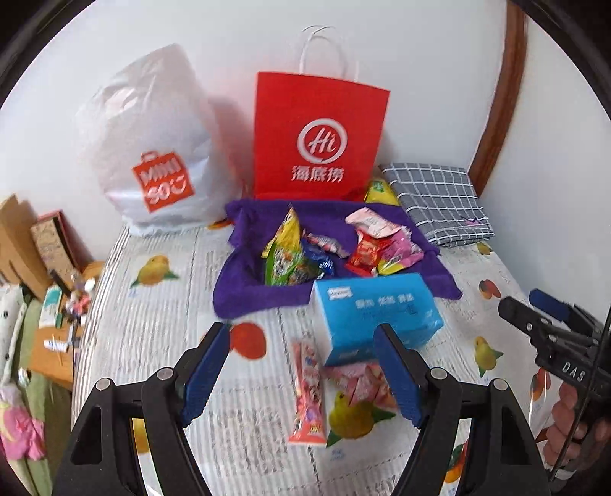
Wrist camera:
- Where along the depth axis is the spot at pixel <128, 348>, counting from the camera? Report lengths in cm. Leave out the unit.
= 22.8
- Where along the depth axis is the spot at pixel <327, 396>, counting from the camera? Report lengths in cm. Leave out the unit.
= 22.9
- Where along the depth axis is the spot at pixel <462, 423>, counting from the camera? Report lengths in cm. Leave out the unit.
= 19.6
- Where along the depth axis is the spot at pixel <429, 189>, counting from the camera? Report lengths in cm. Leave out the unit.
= 50.6
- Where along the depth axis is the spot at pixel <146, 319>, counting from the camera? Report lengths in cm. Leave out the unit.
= 26.3
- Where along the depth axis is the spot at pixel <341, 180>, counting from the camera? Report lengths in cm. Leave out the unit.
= 42.1
